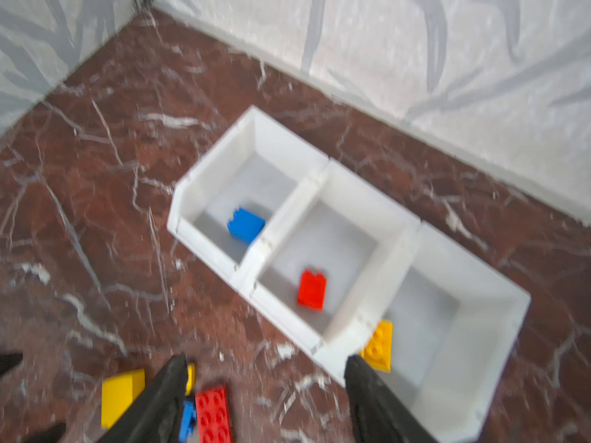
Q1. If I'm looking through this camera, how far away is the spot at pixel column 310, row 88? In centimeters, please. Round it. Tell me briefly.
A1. Approximately 45 cm.

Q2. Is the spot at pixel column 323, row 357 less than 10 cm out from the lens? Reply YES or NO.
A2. NO.

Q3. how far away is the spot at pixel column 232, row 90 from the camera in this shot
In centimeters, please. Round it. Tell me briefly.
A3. Roughly 43 cm from the viewpoint.

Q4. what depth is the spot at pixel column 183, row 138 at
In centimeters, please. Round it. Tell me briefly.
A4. About 38 cm from the camera.

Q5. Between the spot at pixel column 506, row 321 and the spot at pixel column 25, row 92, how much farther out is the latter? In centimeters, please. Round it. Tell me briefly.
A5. I'd say 13 cm.

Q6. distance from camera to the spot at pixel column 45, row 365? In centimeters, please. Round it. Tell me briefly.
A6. I'd say 26 cm.

